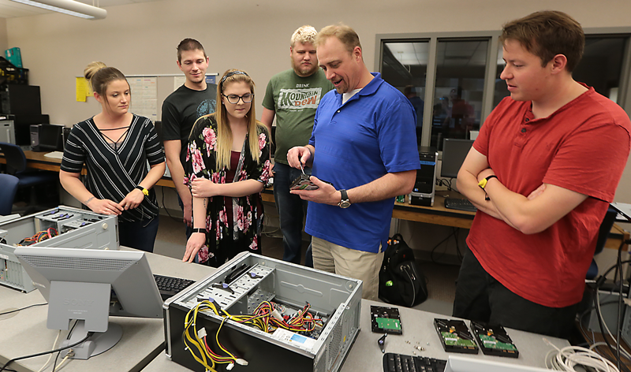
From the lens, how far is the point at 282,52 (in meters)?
3.64

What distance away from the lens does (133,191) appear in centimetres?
174

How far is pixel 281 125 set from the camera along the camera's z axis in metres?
2.33

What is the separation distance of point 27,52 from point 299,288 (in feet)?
20.5

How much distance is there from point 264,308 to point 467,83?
2.95 m

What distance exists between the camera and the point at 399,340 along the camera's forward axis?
1058 mm

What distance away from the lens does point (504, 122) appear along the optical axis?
3.90 ft

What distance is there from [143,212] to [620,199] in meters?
3.46

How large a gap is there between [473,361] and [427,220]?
7.46 ft

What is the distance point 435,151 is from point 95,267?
2.53 metres

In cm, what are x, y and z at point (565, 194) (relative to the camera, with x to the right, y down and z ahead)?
(69, 2, 97)

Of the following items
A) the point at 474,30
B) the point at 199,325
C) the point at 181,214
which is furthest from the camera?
the point at 181,214

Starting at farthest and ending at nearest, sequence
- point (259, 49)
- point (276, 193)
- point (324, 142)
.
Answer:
point (259, 49), point (276, 193), point (324, 142)

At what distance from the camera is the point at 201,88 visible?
234cm

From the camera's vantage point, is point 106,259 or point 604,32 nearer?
point 106,259

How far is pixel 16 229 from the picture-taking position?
139cm

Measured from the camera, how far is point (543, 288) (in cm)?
108

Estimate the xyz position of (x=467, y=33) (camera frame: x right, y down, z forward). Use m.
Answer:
(1.29, -1.29, 2.98)

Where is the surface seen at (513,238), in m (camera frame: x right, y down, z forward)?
(0.63, 0.17, 1.12)

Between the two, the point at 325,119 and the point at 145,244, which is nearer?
the point at 325,119

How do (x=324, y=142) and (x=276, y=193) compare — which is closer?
(x=324, y=142)

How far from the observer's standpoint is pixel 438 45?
316 centimetres

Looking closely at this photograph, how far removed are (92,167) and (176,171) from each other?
0.60 metres
